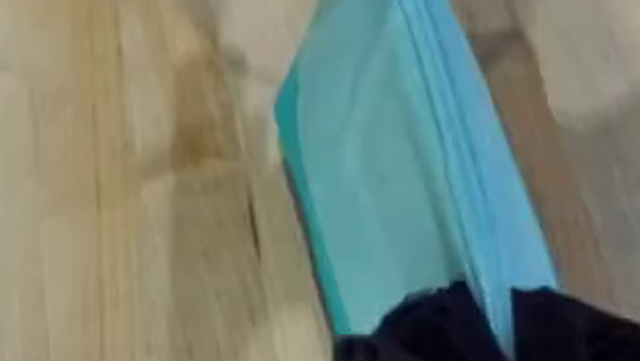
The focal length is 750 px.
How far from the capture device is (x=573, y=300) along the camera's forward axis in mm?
184

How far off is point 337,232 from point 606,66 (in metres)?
0.176

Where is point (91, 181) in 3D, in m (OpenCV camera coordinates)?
(-0.101, 0.001, 0.331)

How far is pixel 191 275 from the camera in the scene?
0.309 meters

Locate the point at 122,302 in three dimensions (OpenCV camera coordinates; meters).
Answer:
(-0.082, 0.051, 0.307)

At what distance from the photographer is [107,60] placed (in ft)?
1.167

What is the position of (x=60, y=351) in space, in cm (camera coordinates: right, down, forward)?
(-10.6, 7.0, 30.0)

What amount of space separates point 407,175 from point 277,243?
0.116 m

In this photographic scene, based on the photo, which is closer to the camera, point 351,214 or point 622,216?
point 351,214

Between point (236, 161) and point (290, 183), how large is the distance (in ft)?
0.087

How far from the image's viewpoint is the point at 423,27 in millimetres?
209

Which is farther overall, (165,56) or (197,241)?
(165,56)

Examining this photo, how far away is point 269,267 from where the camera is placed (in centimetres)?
30.8

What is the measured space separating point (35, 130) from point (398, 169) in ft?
0.669

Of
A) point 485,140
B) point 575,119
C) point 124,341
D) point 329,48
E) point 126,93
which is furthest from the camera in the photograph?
point 126,93

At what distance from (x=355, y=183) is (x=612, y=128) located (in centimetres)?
15.5

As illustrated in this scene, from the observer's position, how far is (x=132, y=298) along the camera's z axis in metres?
0.307

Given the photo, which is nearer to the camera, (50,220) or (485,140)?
(485,140)

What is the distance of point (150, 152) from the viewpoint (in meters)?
0.334

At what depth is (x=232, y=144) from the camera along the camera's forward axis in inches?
13.09

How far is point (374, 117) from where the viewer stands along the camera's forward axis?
0.706 feet

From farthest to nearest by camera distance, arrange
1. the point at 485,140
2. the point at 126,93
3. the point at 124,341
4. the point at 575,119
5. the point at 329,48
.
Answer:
the point at 126,93
the point at 575,119
the point at 124,341
the point at 329,48
the point at 485,140

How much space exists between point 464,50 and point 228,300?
148 millimetres
